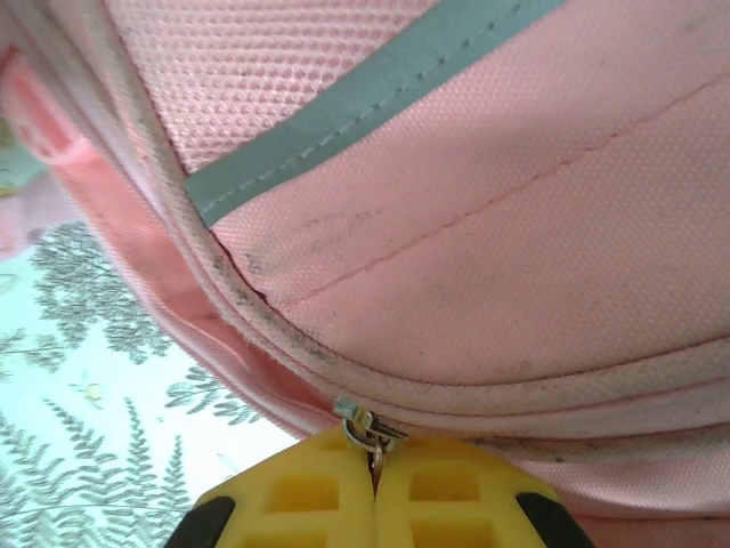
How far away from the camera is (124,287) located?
0.617 ft

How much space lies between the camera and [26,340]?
0.199 metres

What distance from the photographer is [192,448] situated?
18.4 cm

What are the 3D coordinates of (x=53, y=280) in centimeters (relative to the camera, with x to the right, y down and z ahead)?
(-13.9, 0.3, 19.5)

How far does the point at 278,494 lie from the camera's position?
0.219 ft

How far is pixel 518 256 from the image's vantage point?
0.067 m

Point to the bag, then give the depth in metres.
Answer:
(479, 228), 0.068 metres

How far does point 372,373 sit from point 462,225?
0.032 metres

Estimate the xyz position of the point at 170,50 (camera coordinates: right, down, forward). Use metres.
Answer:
(-0.035, -0.040, 0.079)

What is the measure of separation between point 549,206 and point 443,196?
15 mm

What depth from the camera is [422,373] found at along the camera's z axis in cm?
7.8

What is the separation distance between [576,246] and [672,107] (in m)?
0.021

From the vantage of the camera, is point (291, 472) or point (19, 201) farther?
point (19, 201)

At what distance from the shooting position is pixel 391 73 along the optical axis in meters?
0.065

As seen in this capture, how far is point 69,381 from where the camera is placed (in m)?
0.195

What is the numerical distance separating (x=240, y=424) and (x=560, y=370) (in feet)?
0.473

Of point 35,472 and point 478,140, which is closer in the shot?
point 478,140

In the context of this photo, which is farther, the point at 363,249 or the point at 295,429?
the point at 295,429
